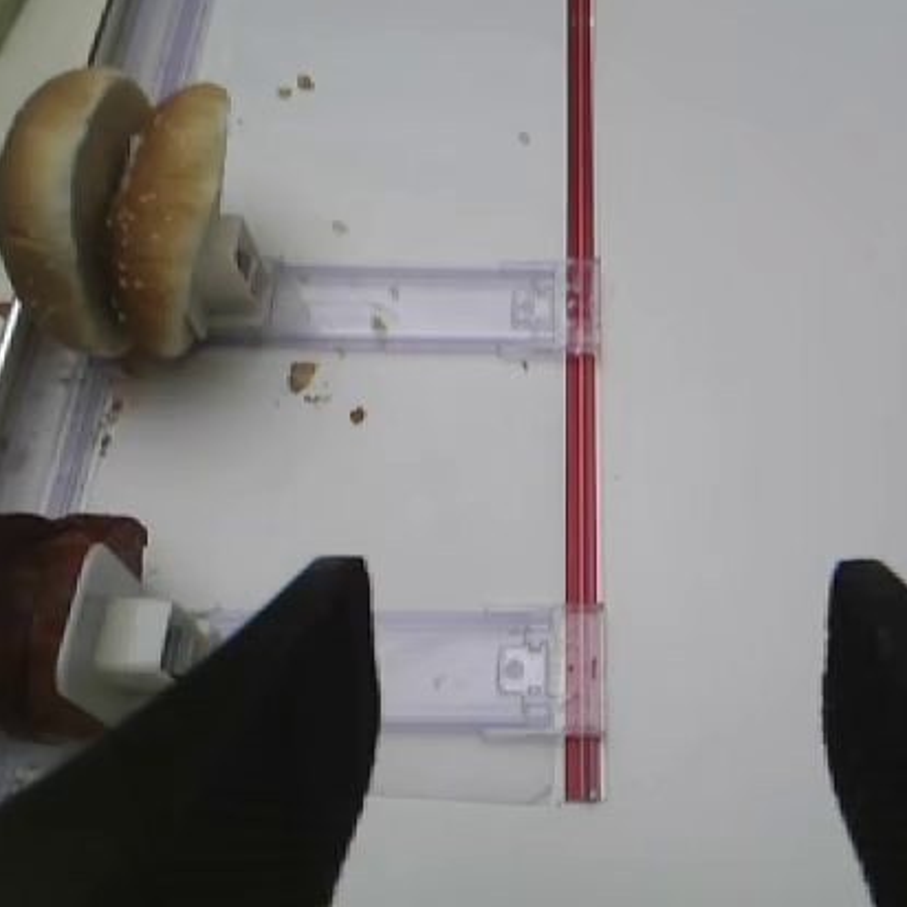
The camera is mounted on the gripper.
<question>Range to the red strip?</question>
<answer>About 310 mm from the camera.</answer>
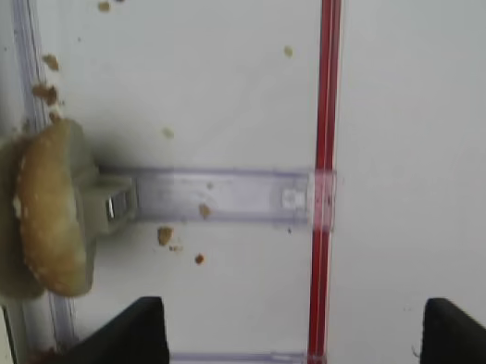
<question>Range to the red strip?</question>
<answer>About 284 mm from the camera.</answer>
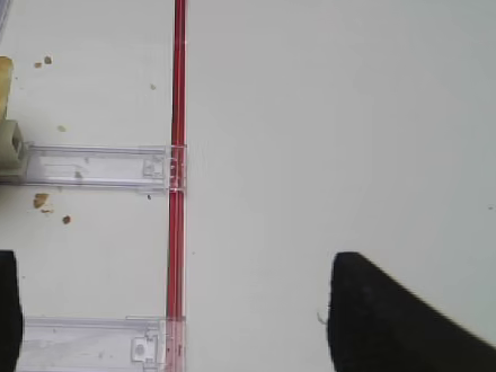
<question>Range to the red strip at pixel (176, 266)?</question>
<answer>About 360 mm from the camera.</answer>
